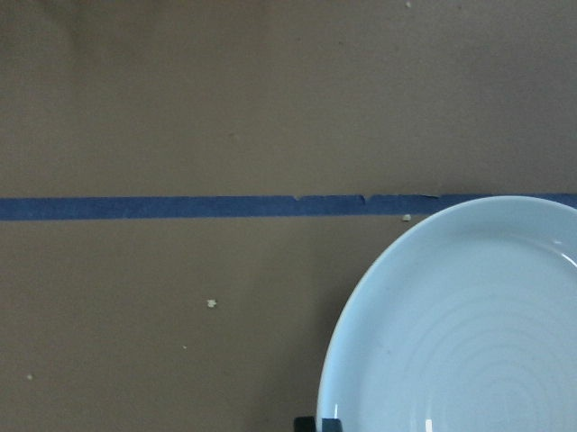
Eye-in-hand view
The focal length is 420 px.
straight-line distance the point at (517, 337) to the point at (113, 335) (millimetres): 173
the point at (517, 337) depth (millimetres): 183
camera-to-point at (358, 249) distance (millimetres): 192
